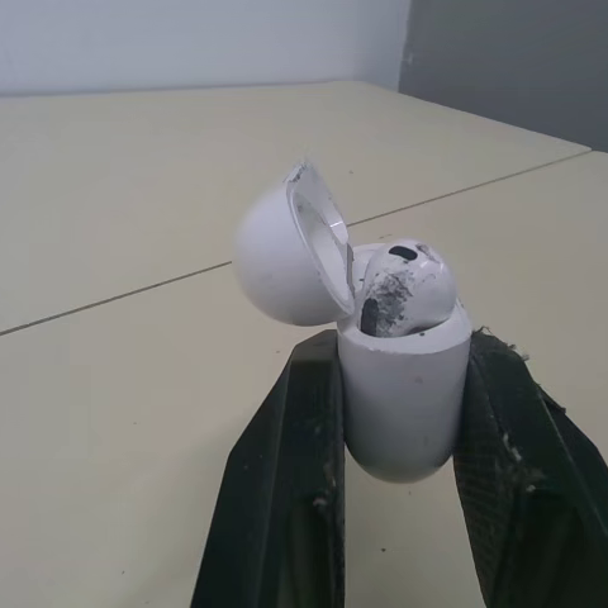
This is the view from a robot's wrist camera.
### Toward the lid: must the white earbud shift left or right in the frame?
A) right B) left
B) left

### is the lid less than 40 millimetres across
A) No B) Yes
B) Yes

### Is the white earbud narrow enough for the robot's fingers, which open to 32 millimetres?
A) Yes B) No
A) Yes

